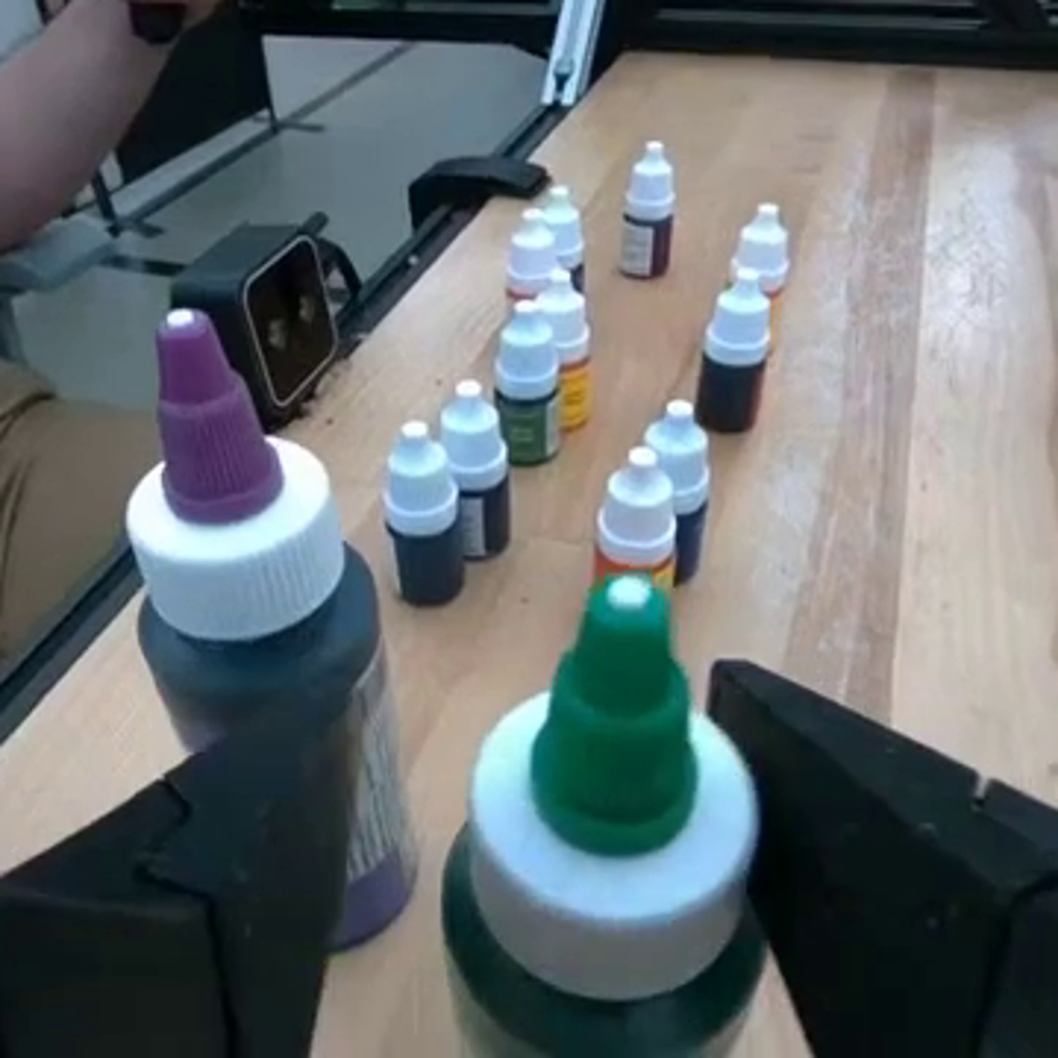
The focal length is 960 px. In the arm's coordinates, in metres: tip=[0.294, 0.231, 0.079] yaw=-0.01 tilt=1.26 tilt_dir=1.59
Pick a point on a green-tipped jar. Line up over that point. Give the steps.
Green-tipped jar: at (612, 839)
Where the gripper would land: (559, 1037)
Gap right in the image ≈ 0.006 m
Gap up in the image ≈ -0.023 m (measured in the arm's xy plane; from this camera angle, the point appears above the landing spot)
Image right, in the arm's axes = (cos(yaw), sin(yaw)) = (cos(-0.01), sin(-0.01)) = (1.000, -0.010)
Image up, in the arm's axes = (-sin(yaw), cos(yaw)) = (0.010, 1.000)
Move = gap right · image right + gap up · image up = 0.006 · (1.000, -0.010) + (-0.023) · (0.010, 1.000) = (0.006, -0.023) m
New position = tip + move = (0.294, 0.231) + (0.006, -0.023) = (0.300, 0.208) m
Length of the move = √(0.006² + (-0.023)²) = 0.024 m
Lined up before moving (within 0.02 m)? 0.024 ≥ 0.02, so no
